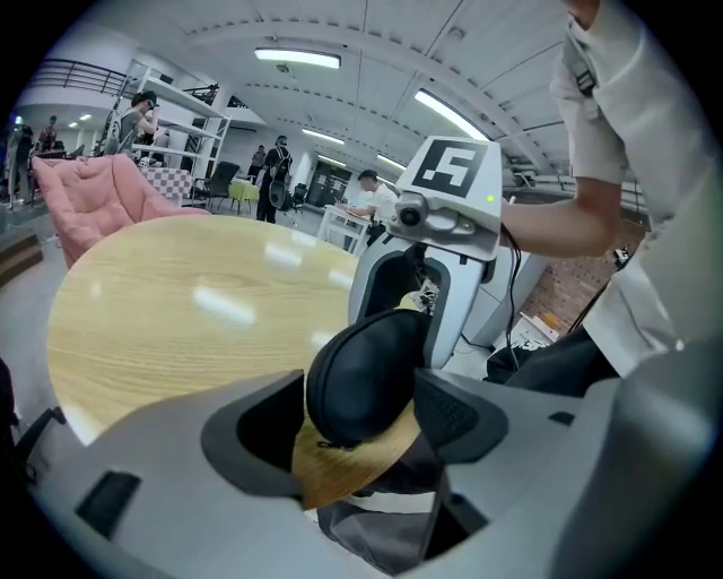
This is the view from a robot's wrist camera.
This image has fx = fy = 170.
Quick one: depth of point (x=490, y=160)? 9.1 cm
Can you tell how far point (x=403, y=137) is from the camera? 309.2 cm
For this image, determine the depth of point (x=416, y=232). 14.5 cm
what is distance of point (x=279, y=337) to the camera 15.1 cm
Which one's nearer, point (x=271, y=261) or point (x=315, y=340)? point (x=315, y=340)
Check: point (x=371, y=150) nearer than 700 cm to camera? yes
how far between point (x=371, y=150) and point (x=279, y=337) 582.4 cm
